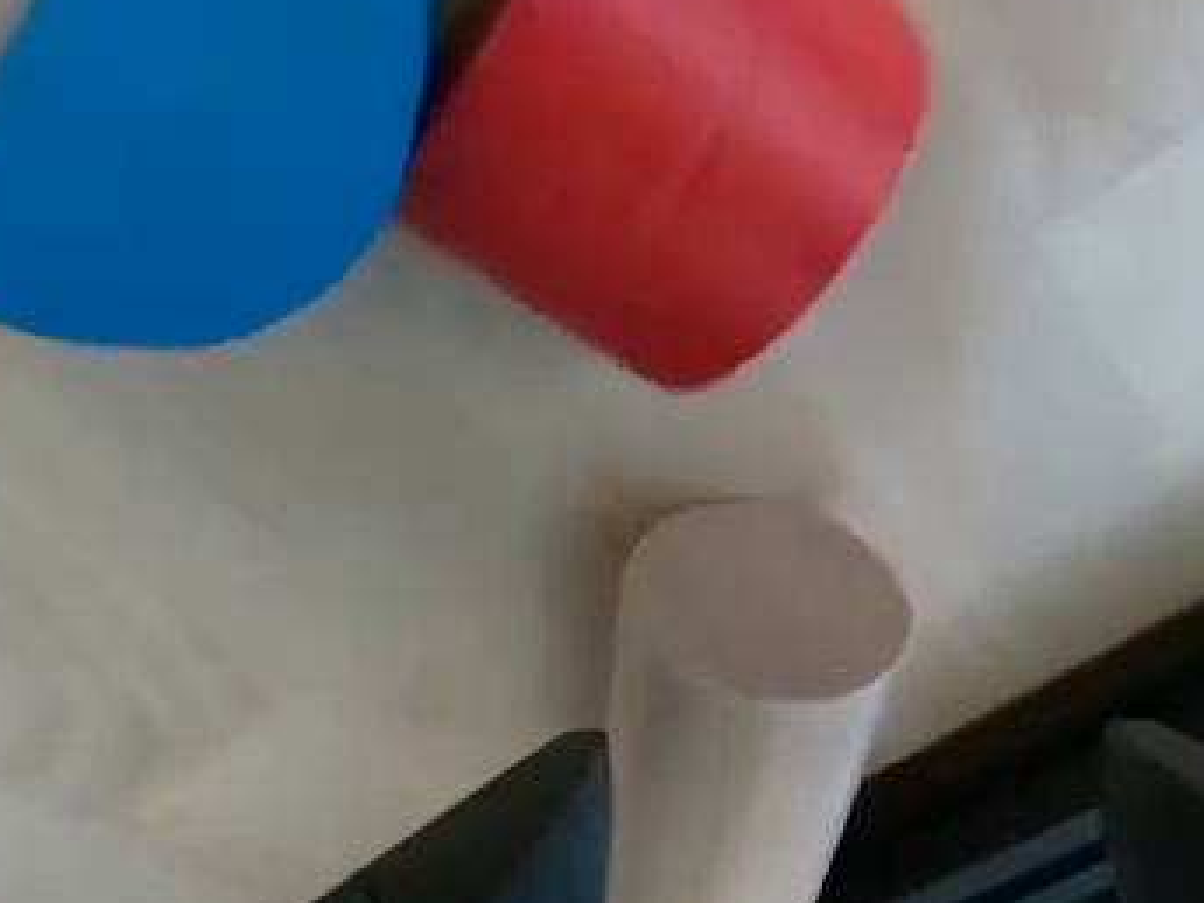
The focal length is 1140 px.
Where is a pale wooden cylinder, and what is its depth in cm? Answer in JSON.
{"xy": [743, 747], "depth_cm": 11.3}
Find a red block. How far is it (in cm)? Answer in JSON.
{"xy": [663, 155], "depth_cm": 7.5}
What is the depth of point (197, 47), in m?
0.06
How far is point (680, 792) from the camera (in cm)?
12.0
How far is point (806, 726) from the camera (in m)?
0.11
